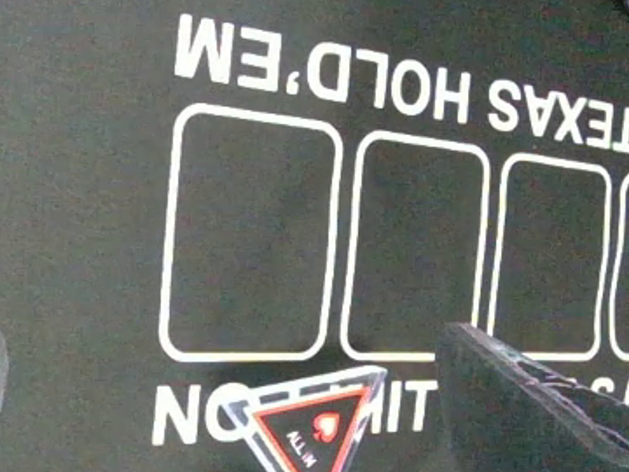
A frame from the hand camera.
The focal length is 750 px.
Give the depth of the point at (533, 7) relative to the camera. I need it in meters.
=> Around 0.355m
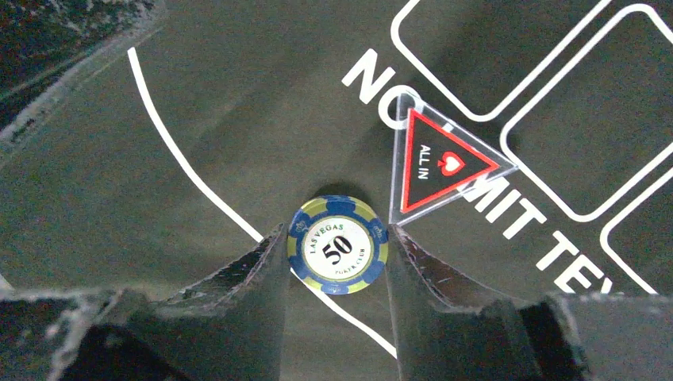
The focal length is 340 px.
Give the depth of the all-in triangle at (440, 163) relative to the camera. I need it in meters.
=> Around 0.172m
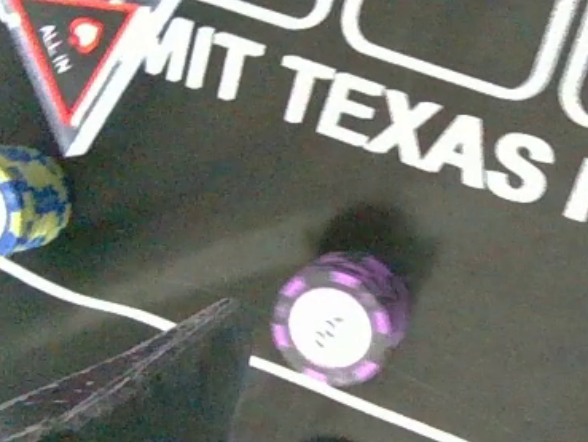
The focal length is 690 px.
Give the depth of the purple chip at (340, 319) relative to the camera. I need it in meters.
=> Around 0.228m
